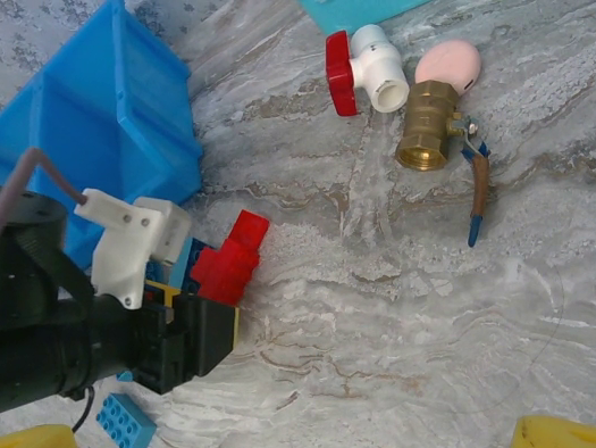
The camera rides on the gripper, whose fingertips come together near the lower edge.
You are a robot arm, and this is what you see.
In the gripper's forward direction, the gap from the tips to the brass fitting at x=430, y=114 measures 27 cm.
